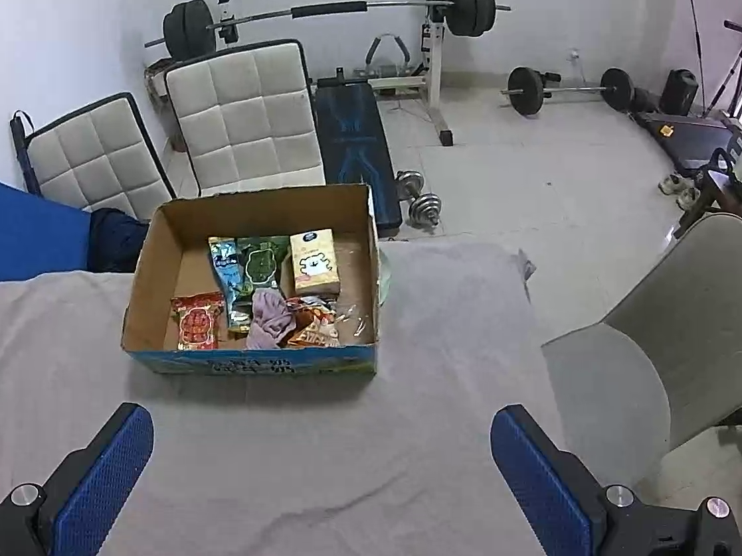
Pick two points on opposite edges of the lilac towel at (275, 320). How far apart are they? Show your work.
Real size: about 5.7 cm
Edge pixels: (252, 317), (294, 323)
Size in the image = sqrt((294 - 252)^2 + (323 - 317)^2) = 42 px
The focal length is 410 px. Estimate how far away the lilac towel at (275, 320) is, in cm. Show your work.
Distance = focal length * real size / size in the image = 410 * 5.7 / 42 = 55.6 cm
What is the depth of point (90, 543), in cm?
6.8
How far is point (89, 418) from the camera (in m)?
0.50
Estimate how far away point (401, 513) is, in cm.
41.3
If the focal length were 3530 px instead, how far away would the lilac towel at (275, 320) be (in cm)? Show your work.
Distance = focal length * real size / size in the image = 3530 * 5.7 / 42 = 479.1 cm
